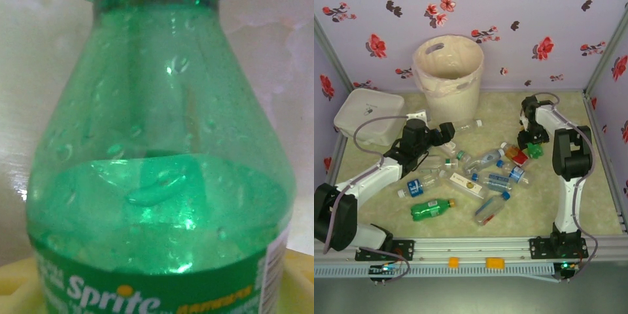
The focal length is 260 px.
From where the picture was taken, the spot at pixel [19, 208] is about 9.4 centimeters away.
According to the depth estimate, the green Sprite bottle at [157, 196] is 5.9 centimeters from the camera.
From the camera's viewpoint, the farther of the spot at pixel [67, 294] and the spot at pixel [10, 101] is the spot at pixel [10, 101].
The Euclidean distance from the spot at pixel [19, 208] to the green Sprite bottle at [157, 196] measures 6.3 centimeters.
